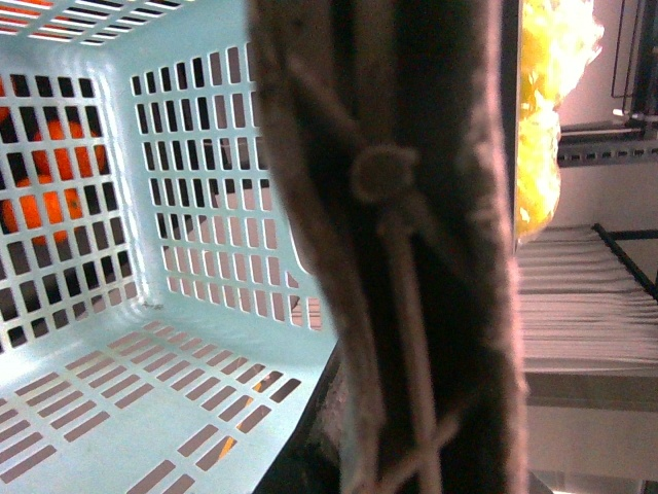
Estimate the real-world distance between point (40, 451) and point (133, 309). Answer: 14.0 centimeters
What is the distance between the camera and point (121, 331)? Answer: 34.5 centimeters
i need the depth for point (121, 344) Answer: 32.9 centimeters
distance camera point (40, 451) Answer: 23.9 centimeters
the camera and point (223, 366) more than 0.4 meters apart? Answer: No
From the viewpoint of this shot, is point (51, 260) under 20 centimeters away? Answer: No
